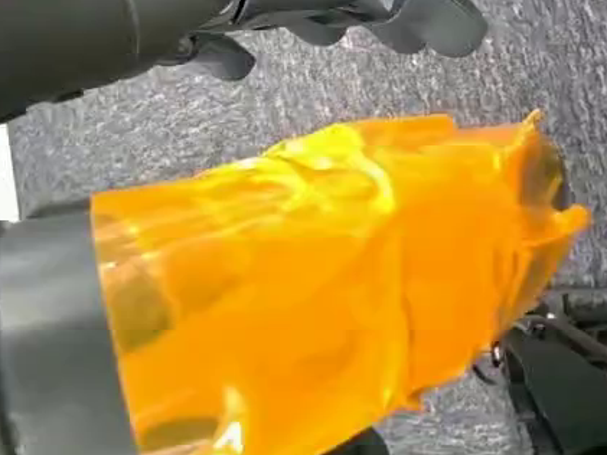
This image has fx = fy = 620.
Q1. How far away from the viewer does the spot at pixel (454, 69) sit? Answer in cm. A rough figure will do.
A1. about 53 cm

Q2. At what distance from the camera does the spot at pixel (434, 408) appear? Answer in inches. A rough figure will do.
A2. about 23 in

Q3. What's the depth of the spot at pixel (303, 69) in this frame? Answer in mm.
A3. about 628 mm

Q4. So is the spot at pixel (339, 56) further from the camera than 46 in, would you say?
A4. no

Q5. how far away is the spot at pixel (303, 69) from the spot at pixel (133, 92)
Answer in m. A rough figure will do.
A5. about 0.27 m

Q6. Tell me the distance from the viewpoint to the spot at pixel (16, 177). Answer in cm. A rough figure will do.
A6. about 96 cm

